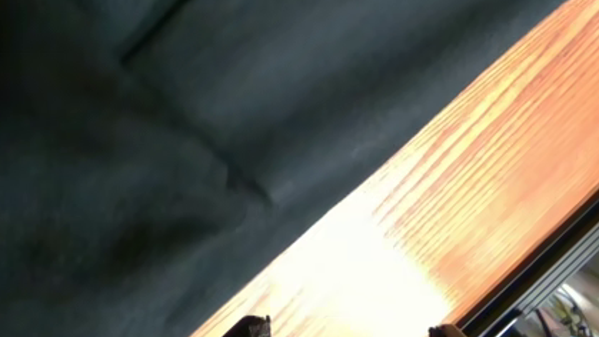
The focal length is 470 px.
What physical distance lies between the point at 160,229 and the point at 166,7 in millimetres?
65

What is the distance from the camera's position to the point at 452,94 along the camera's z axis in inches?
7.04

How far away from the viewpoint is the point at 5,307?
5.20 inches

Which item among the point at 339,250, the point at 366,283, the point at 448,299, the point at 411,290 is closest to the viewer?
the point at 339,250

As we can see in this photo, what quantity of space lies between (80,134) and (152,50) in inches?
1.05

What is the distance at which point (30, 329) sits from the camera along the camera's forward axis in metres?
0.141

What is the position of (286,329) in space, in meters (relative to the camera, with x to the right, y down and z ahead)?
(-0.006, 0.080, 0.232)

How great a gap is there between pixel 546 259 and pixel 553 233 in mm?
23

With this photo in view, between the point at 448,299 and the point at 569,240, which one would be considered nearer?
the point at 448,299

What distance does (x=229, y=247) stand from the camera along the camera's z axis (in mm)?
164

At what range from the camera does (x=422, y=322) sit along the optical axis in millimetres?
315

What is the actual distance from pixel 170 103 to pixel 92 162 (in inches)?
0.95

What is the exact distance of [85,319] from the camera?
0.151 m

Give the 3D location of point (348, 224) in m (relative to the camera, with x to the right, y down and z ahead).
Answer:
(0.023, 0.026, 0.210)

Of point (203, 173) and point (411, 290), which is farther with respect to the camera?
point (411, 290)

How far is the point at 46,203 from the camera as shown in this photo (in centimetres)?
12.2

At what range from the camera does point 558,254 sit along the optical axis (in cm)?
35.7

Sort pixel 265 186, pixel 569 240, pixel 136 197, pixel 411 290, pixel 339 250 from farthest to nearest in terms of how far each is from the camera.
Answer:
pixel 569 240
pixel 411 290
pixel 339 250
pixel 265 186
pixel 136 197

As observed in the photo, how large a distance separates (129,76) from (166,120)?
0.59 inches

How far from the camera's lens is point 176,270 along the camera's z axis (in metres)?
0.158

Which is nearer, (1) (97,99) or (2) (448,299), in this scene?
(1) (97,99)

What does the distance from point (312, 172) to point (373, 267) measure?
0.099 m

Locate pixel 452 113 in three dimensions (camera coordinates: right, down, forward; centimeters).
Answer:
(6.9, -2.5, 20.3)
